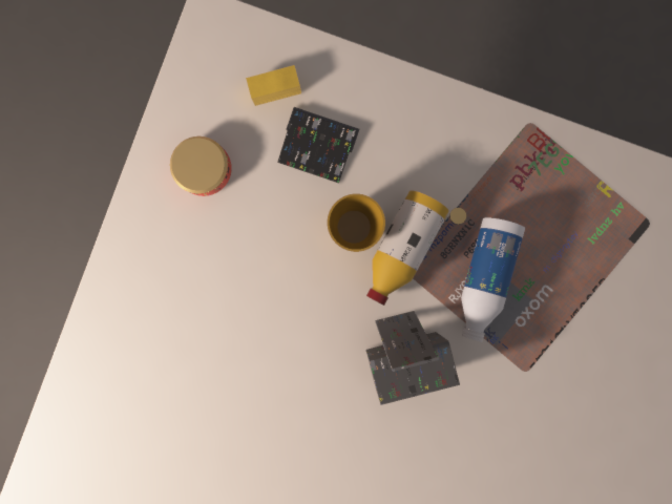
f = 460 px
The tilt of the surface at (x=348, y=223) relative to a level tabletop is 0 degrees.
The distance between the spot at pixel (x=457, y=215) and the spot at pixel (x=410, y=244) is 4.5 in.
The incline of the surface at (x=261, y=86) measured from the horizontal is 0 degrees.
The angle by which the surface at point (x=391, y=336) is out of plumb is 24 degrees.
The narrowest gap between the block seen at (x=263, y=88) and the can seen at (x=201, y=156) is 3.2 in.
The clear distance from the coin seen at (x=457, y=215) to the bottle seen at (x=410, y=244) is 0.8 in.
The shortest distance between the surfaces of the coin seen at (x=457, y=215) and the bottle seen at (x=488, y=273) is 1.0 in.
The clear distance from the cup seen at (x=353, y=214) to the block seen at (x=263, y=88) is 7.4 in.
